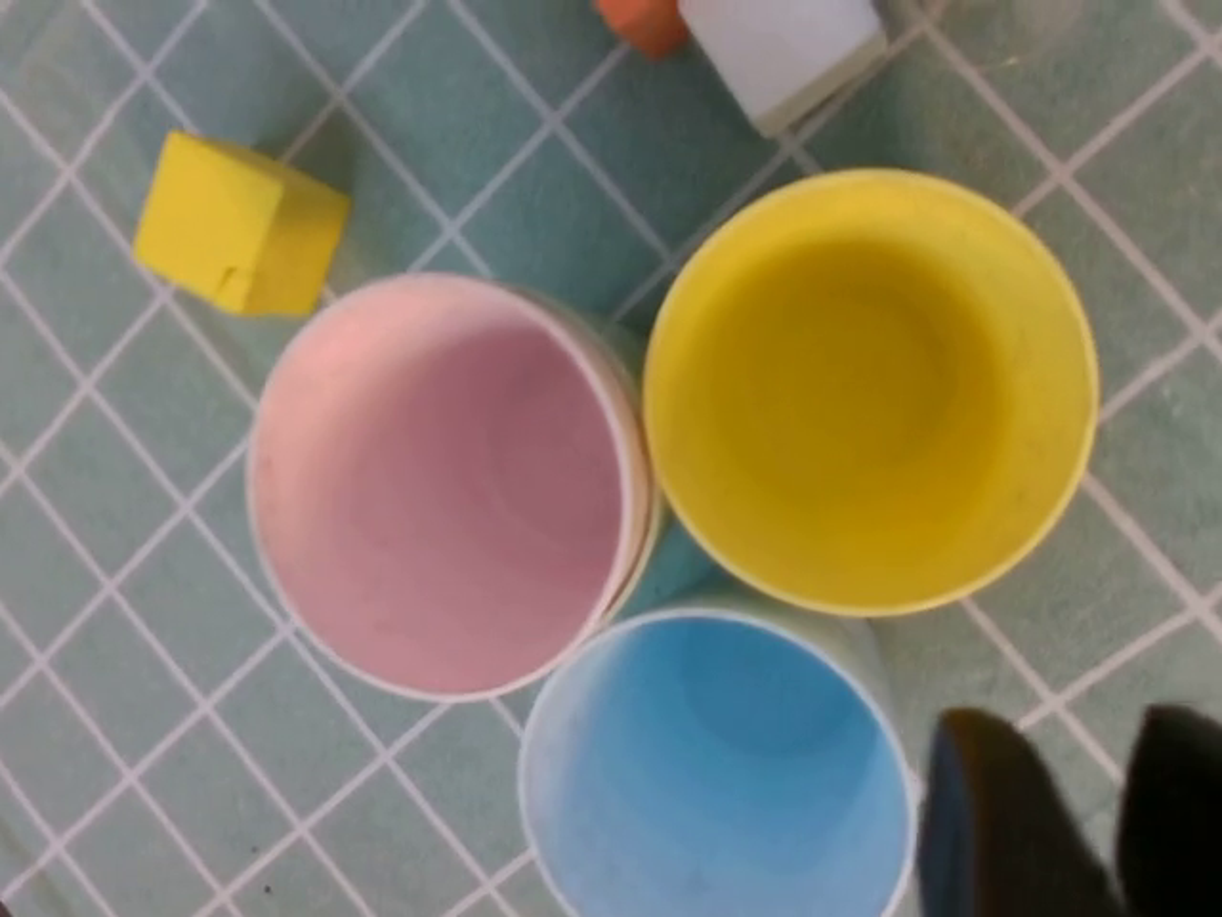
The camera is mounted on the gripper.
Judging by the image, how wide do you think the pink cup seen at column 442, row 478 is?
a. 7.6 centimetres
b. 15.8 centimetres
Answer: a
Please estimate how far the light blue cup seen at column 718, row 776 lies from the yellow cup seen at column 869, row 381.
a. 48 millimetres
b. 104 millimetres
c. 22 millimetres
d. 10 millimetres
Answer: b
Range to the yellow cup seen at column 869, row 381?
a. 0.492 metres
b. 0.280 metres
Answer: b
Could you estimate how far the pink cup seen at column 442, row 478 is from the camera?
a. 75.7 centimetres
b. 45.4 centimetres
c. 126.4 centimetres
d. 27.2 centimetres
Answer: d
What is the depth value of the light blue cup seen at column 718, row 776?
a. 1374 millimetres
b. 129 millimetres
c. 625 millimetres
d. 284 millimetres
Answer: d
